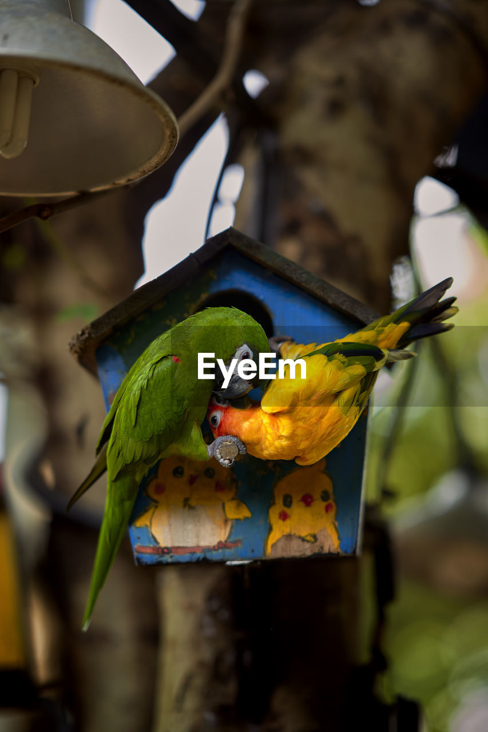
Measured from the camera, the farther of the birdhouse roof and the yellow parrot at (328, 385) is the birdhouse roof.
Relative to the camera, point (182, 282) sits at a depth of 827 mm.
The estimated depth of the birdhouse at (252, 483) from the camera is 814 mm.
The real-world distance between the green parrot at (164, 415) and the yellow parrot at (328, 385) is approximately 142 mm.
